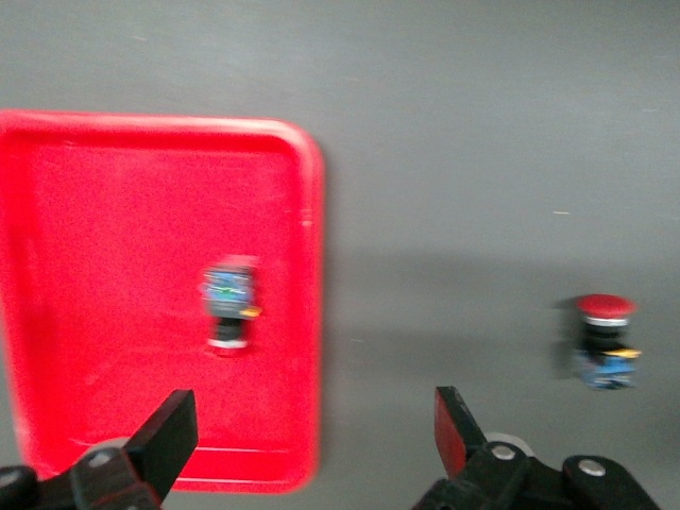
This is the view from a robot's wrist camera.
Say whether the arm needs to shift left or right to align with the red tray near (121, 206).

For the red tray near (121, 206), it's left.

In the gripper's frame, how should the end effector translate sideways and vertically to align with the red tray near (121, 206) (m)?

Move 0.179m left and 0.091m up.

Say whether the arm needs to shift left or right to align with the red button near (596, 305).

For the red button near (596, 305), it's right.

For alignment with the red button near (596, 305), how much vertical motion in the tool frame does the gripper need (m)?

The red button near (596, 305) is 0.007m up.

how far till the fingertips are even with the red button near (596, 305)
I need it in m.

About 0.188m along the axis.

